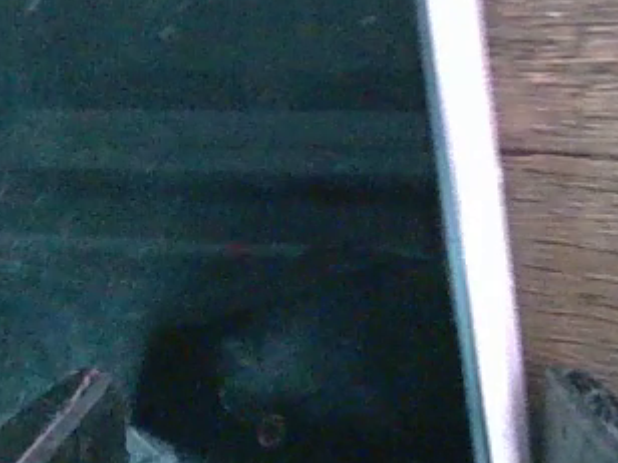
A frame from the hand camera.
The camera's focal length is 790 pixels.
Give an estimate of the distance between point [187, 439] and point [69, 127]. In inches, please. No need to be exact.
Answer: Approx. 2 inches.
Give an estimate of the distance between point [578, 415] and point [568, 163]. In inches, please. No need to be exact.
Answer: Approx. 1 inch.
what depth is point [568, 163] at
In inches, please. No need to be exact.
Answer: Approx. 4 inches.
